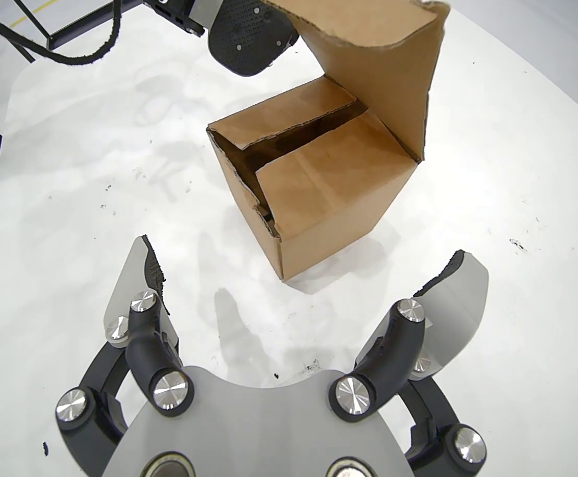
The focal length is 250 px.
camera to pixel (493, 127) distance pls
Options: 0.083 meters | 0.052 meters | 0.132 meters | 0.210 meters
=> 0.210 meters
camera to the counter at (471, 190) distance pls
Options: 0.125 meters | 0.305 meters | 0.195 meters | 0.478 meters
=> 0.195 meters
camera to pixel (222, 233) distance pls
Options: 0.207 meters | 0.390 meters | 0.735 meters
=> 0.207 meters
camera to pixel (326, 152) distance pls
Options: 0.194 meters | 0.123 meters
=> 0.123 meters
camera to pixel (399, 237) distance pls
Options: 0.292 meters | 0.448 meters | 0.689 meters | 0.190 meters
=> 0.190 meters
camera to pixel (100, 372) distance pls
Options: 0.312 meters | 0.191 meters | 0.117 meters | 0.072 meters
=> 0.072 meters
